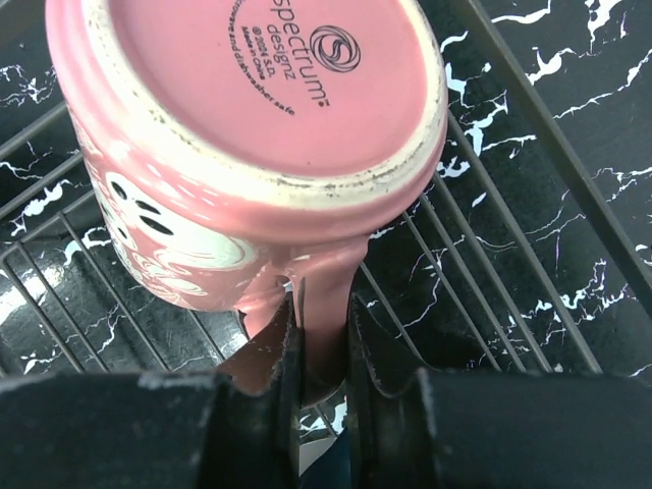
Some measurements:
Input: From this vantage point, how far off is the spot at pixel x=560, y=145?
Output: 7.9 in
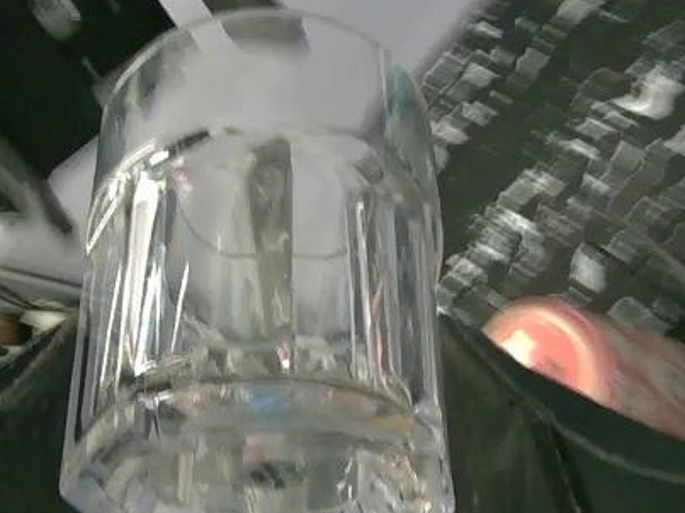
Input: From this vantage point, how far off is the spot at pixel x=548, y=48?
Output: 23.4 in
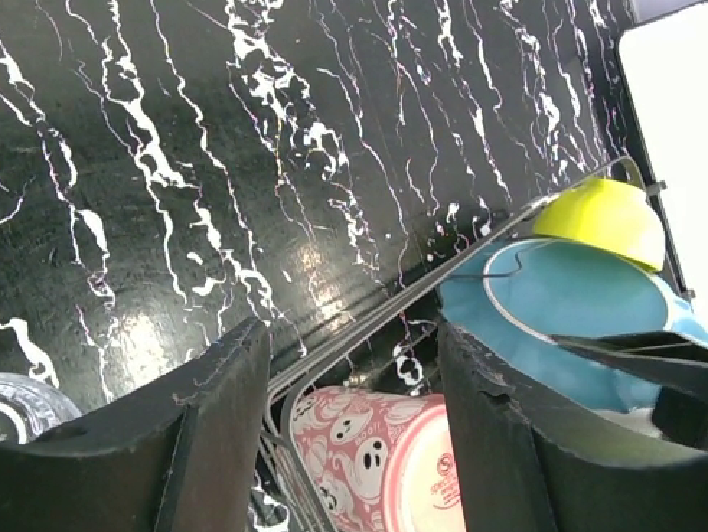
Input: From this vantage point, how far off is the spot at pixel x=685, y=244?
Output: 27.9 in
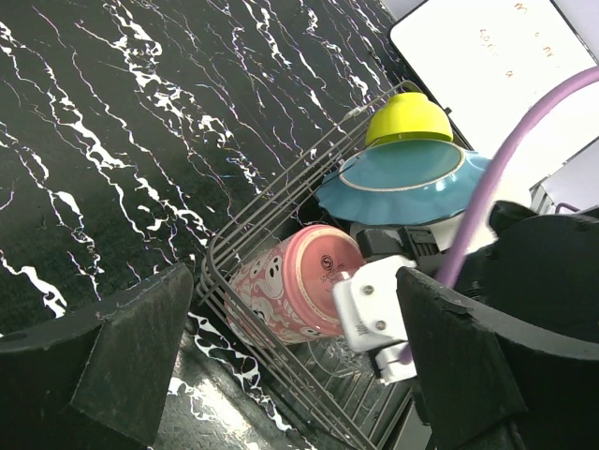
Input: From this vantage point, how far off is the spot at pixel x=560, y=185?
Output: 33.4 in
